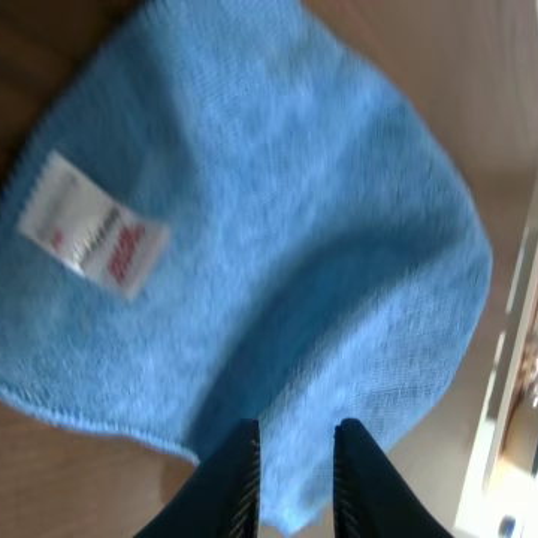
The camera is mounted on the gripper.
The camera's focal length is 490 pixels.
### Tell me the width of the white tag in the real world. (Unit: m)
0.021 m

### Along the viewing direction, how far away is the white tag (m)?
0.130 m

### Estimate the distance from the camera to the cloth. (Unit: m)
0.186 m

